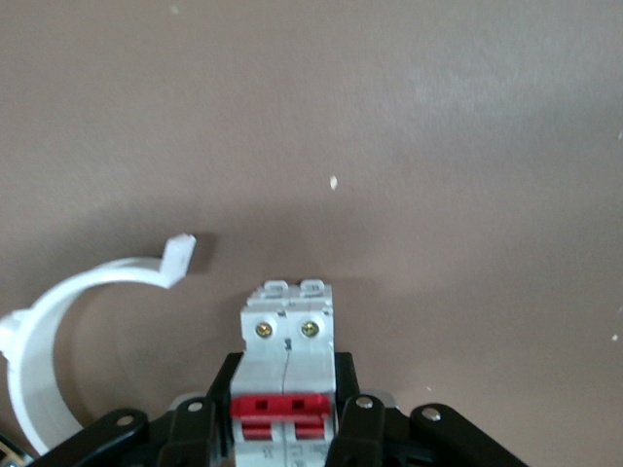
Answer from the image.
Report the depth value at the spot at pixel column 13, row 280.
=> About 18.8 centimeters from the camera.
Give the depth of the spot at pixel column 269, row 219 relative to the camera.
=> 17.9 centimeters or so.
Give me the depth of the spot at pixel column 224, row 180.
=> Somewhere near 17.7 centimeters.
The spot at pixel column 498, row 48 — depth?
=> That's 16.4 centimeters.
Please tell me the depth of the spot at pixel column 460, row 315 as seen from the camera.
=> Roughly 18.4 centimeters from the viewpoint.
